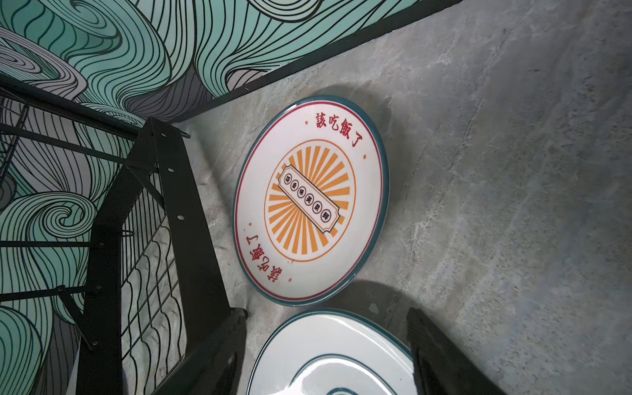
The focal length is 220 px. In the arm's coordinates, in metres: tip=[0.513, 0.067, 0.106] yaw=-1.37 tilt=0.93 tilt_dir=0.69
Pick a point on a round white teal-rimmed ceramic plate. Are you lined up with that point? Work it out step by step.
Round white teal-rimmed ceramic plate: pixel (312, 190)
Spot straight below the gripper: (393, 300)
Gap right in the picture ≈ -0.079 m
Gap up in the picture ≈ 0.102 m
Picture right, in the arm's axes = (cos(yaw), sin(yaw)) = (cos(-1.37), sin(-1.37)) = (0.199, -0.980)
Picture up, in the arm's axes = (-sin(yaw), cos(yaw)) = (0.980, 0.199)
Move = gap right · picture right + gap up · picture up = -0.079 · (0.199, -0.980) + 0.102 · (0.980, 0.199) = (0.084, 0.098) m
New position = tip + move = (0.513, 0.067) + (0.084, 0.098) = (0.597, 0.165) m
Length of the move = √(0.084² + 0.098²) = 0.129 m
Lined up (within 0.02 m)? 0.129 ≥ 0.02, so no
